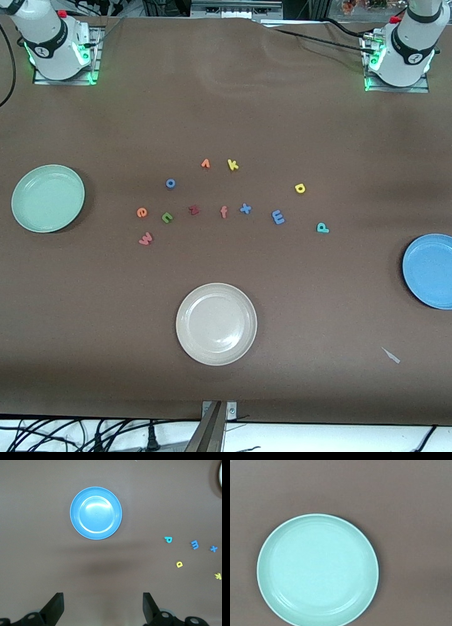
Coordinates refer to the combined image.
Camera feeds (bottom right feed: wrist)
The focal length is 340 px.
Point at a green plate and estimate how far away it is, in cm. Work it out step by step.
Pixel: (318, 571)
Endpoints: (256, 572), (378, 572)
Span in pixels = 378 - 256 = 122 px
Physical span ~ 19.9 cm
Depth = focal length * physical span / span in pixels = 340 * 19.9 / 122 = 55.5 cm
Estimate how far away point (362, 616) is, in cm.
58.7
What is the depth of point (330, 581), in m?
0.570
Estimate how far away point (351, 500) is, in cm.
55.0
